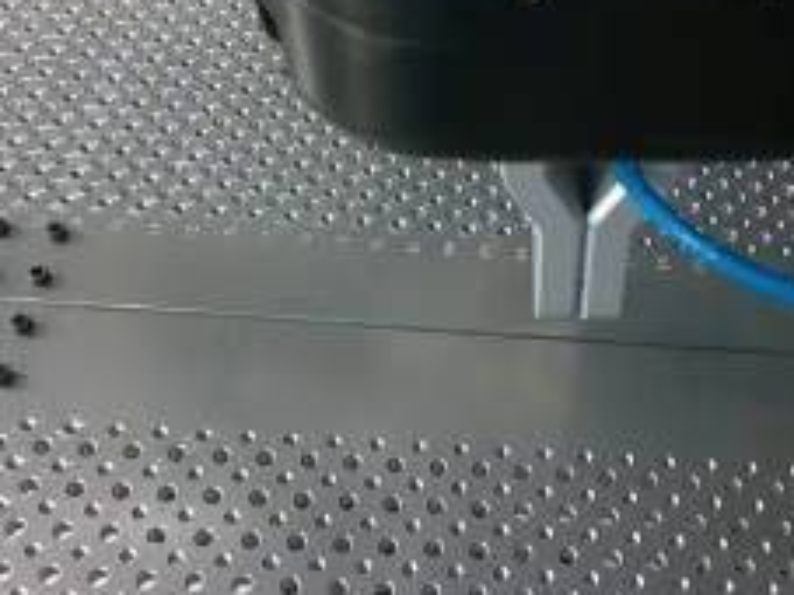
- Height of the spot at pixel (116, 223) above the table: 0.0 inches
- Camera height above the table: 17.5 inches
